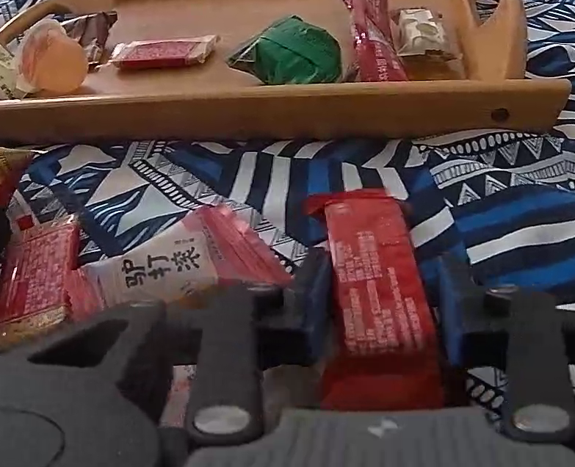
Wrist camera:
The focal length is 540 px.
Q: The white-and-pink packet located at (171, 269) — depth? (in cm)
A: 16.2
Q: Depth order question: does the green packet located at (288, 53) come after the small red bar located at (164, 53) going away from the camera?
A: No.
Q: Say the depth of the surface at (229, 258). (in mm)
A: 167
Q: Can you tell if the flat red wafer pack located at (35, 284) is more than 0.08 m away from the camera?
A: Yes.
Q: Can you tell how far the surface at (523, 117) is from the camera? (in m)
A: 0.218
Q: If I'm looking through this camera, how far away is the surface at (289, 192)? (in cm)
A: 22.0
